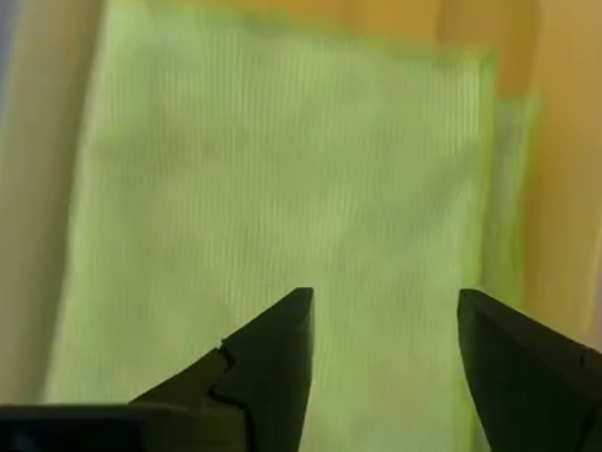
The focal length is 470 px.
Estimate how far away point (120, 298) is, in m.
0.15
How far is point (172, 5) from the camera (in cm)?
14.2
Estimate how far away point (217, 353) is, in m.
0.07
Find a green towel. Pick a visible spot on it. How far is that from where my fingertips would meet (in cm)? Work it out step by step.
Where the fingertips would meet: pixel (387, 308), depth ≈ 11.0 cm
Green towel: pixel (286, 156), depth ≈ 14.8 cm
Forward = object depth − fingertip depth = 14.8 − 11.0 = 3.8 cm
Right of the fingertips ≈ -2.8 cm
Down from the fingertips ≈ -4.1 cm
Total distance = √(forward² + right² + down²) = √(3.8² + (-2.8)² + (-4.1)²) = 6.3 cm
